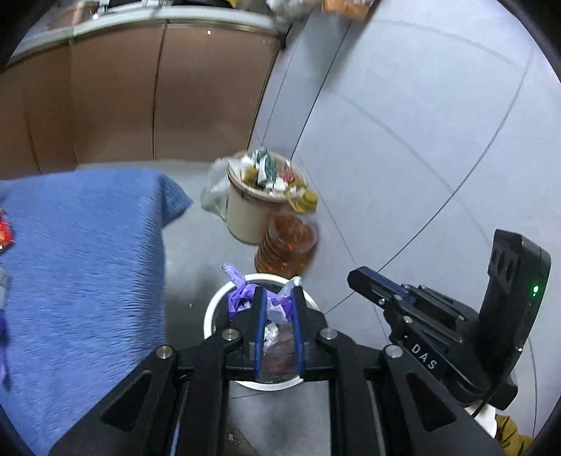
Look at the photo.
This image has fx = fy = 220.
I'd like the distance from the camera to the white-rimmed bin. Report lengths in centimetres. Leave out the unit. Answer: 38
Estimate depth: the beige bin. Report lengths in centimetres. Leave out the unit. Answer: 72
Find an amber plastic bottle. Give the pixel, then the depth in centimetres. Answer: (286,246), 61 cm
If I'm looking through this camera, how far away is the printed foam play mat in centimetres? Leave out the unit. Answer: Printed foam play mat not visible
